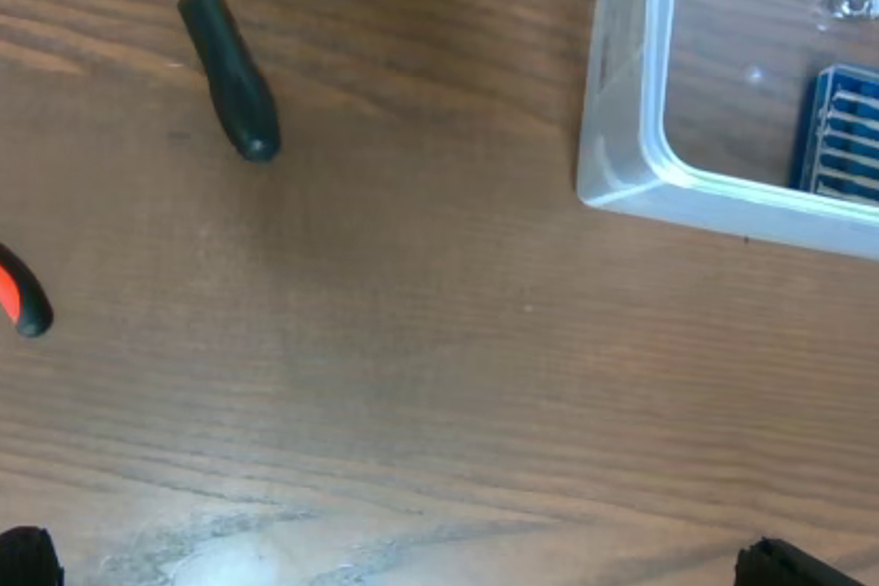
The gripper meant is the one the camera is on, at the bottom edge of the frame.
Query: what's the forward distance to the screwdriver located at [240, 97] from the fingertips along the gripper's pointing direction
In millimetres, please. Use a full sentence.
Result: Along where the gripper points, the separation between its tips and the screwdriver located at [240, 97] is 241 mm.
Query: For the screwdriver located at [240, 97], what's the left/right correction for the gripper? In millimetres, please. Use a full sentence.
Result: For the fingers to line up with the screwdriver located at [240, 97], the hand should shift 69 mm to the left.
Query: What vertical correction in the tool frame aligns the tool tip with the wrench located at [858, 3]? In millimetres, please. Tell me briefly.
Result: Move 67 mm up.
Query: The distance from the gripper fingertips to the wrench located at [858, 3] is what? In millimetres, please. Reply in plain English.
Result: Distance from the fingertips to the wrench located at [858, 3]: 399 mm.
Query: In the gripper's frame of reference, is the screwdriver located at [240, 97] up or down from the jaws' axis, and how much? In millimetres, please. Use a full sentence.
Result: In the gripper's own frame, the screwdriver located at [240, 97]'s up/down displacement from the approach line is 30 mm up.
